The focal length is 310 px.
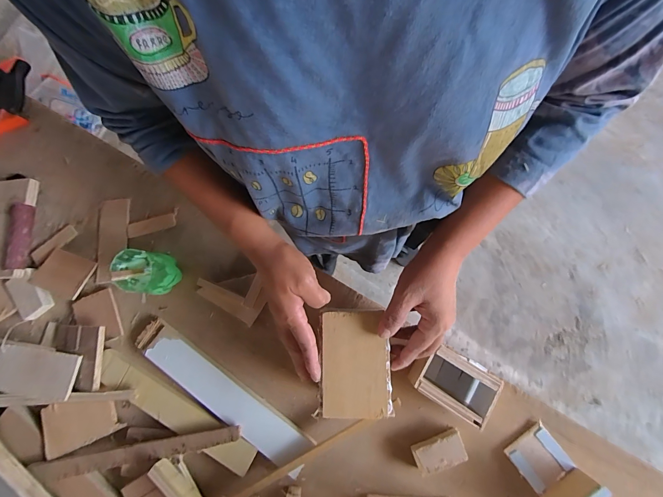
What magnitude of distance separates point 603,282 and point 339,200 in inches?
50.24

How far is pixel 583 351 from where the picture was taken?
1.080 meters

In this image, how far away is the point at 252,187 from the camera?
0.280m

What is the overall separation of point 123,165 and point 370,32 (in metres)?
0.489

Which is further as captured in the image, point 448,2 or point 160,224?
point 160,224

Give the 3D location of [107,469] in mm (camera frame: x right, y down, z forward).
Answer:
(-288, 284, 400)

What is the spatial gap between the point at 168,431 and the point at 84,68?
1.368 ft

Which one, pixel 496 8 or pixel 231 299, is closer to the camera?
pixel 496 8

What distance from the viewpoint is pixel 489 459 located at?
381mm

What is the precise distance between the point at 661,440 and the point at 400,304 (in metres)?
1.349

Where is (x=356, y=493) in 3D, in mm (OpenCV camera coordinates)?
(31, 309, 393)

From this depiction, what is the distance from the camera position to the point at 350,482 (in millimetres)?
396

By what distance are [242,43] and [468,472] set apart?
49.3cm

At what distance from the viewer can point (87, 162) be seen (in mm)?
511

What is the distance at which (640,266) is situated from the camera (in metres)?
1.110

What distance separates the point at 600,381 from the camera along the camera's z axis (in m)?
1.057

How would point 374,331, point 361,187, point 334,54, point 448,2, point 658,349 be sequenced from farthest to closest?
point 658,349, point 374,331, point 361,187, point 334,54, point 448,2

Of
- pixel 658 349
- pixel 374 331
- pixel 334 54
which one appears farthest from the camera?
pixel 658 349

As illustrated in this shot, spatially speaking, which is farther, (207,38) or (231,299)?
(231,299)

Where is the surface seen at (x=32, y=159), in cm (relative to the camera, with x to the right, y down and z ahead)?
(-50.1, -14.8, 52.1)

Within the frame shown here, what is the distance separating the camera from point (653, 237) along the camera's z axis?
1.131 metres

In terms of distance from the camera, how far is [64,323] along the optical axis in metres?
0.458

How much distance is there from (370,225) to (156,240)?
34.2 cm
